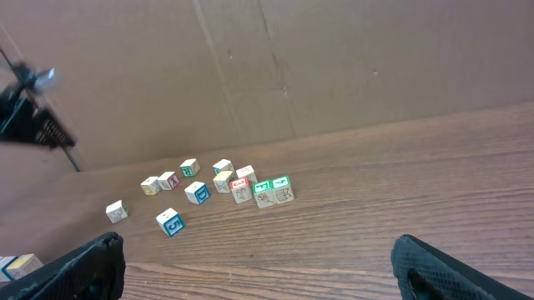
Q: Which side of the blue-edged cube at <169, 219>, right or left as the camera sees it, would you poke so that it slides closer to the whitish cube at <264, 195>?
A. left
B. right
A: A.
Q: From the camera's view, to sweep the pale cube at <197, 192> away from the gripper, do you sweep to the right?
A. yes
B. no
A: B.
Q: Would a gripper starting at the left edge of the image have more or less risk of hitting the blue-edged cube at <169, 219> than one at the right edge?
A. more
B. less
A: A.
